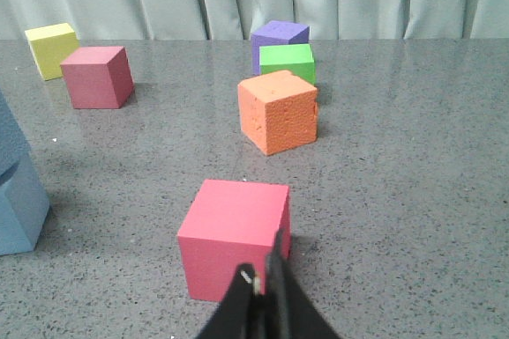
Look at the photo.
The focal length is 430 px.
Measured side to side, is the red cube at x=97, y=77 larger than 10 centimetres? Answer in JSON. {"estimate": false}
